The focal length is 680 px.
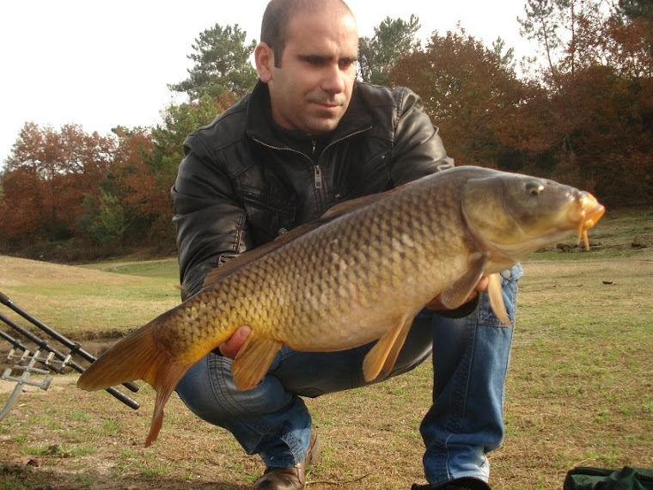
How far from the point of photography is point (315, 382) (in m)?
2.27

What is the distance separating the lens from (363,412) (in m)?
2.84

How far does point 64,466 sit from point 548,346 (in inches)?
98.8

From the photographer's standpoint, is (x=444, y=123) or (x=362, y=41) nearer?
(x=444, y=123)

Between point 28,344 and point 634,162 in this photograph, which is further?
point 634,162

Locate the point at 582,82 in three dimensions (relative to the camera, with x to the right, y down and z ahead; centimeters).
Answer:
(752, -477, 1995)

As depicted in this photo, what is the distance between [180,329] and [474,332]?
2.74ft

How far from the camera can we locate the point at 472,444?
1952 millimetres

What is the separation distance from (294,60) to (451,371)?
3.91ft

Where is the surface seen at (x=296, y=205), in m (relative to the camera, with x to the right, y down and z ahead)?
(-0.11, -0.14, 2.52)

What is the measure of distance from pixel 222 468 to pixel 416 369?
144 cm

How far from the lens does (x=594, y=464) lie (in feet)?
6.79

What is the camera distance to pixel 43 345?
9.64 ft

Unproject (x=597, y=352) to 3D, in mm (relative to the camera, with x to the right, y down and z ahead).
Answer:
(1354, 539, 3400)

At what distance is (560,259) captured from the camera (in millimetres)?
11750

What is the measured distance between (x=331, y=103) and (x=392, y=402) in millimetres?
1314

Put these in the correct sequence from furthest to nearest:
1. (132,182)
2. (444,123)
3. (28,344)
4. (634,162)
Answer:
(132,182) → (444,123) → (634,162) → (28,344)

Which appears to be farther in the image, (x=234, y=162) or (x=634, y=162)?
(x=634, y=162)

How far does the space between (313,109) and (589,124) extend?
19745 millimetres

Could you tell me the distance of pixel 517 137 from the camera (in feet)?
68.8

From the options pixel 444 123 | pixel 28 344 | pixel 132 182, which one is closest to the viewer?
pixel 28 344

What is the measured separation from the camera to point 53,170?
135ft

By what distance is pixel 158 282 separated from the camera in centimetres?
1254
